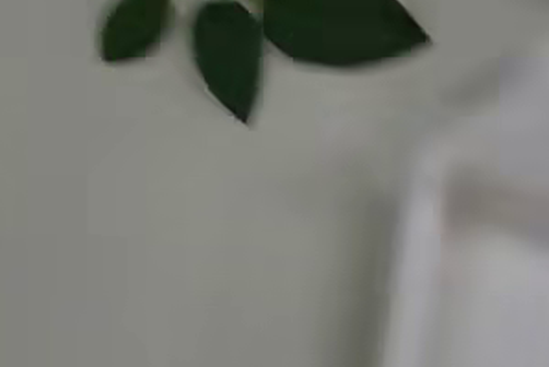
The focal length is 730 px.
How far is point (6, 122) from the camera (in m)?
0.360
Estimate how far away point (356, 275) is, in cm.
30.8
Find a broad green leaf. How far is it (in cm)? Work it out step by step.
Location: (315, 17)
Opposite edges: (264, 18), (411, 18)
Apparent size = 411 - 264 = 147 px
Actual size ≈ 6.5 cm
Depth = focal length × actual size / apparent size = 730 × 6.5 / 147 = 32.3 cm
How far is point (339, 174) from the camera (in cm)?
31.6
